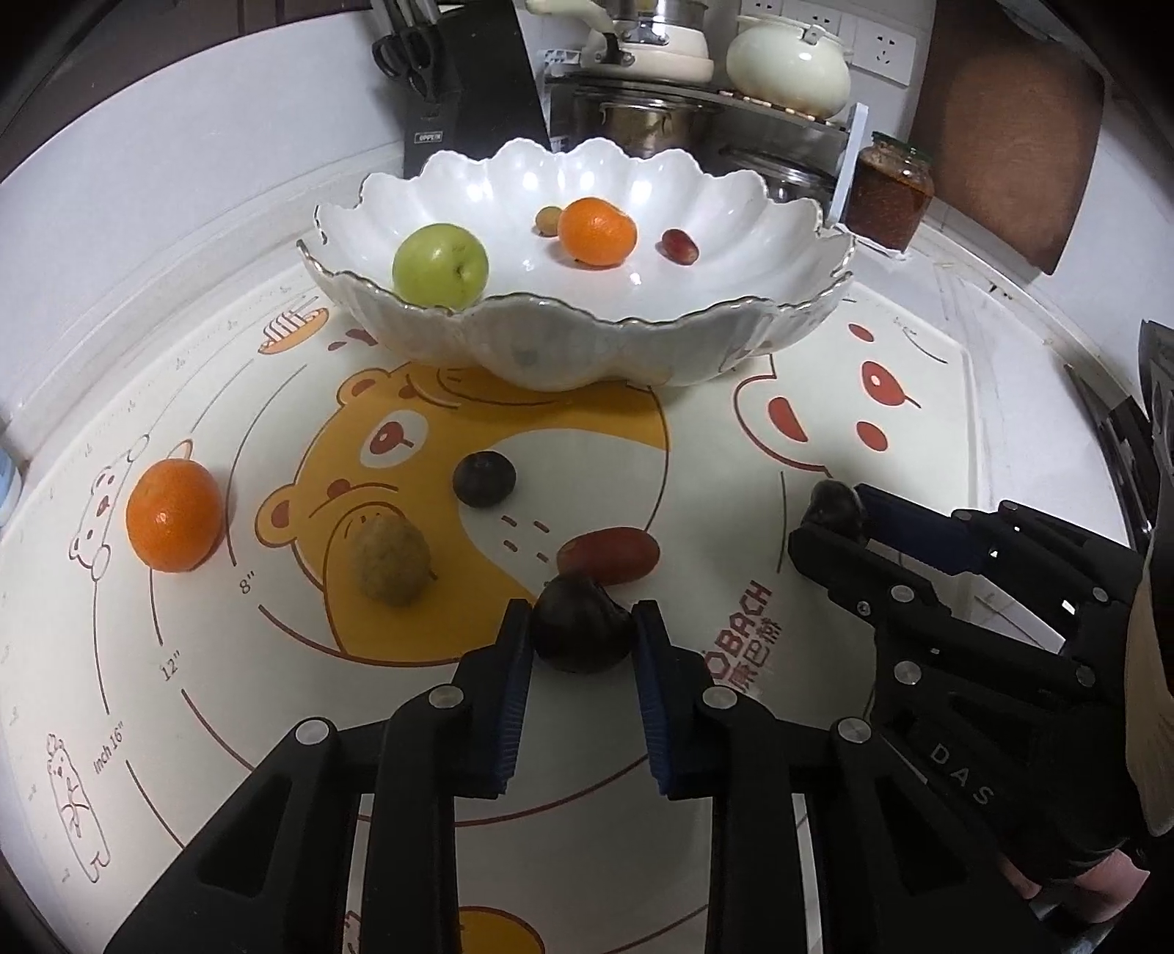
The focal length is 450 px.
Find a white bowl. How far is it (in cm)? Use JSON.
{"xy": [587, 352], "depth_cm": 13.0}
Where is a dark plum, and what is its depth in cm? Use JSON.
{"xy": [582, 624], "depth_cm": 10.8}
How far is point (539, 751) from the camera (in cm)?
11.0
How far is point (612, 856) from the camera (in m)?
0.09
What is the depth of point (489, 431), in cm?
17.8
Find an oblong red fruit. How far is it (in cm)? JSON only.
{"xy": [608, 553], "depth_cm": 13.2}
